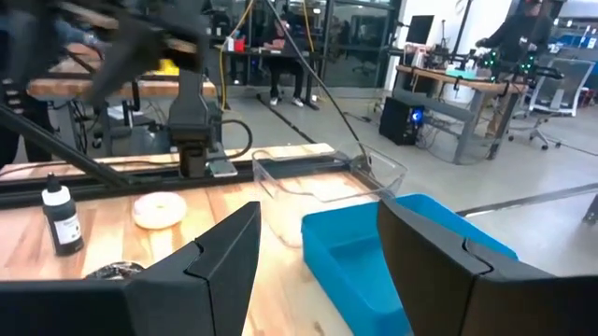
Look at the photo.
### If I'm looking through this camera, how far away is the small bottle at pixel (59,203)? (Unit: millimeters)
Around 387 mm

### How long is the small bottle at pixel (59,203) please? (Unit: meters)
Around 0.113 m

